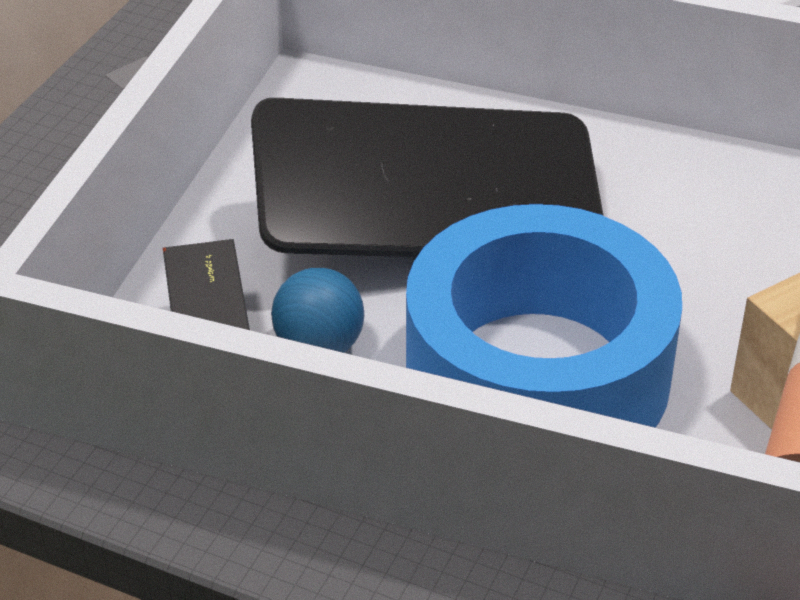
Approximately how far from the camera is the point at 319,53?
905mm

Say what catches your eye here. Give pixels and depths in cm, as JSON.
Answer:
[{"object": "ball", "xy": [318, 310], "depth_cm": 71.1}]

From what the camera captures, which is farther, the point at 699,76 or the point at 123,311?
the point at 699,76

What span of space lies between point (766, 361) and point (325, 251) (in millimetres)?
195

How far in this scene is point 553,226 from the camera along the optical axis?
2.390 feet

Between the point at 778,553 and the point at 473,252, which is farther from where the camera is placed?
the point at 473,252

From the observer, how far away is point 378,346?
74.4 cm

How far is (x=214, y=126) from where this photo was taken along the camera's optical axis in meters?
0.840

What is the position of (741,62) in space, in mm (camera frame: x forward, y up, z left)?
(823, 114, -164)

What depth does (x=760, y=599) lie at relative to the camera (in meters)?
0.632

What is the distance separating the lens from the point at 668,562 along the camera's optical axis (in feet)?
2.085

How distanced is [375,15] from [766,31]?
0.199 meters

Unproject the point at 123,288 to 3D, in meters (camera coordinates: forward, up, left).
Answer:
(0.772, 0.005, 0.125)

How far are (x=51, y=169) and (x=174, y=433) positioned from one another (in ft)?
0.697

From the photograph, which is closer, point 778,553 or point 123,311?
point 778,553

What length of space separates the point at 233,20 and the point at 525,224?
0.199 meters

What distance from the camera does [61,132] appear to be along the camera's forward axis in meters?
0.863

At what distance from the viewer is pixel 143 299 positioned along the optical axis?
0.767m
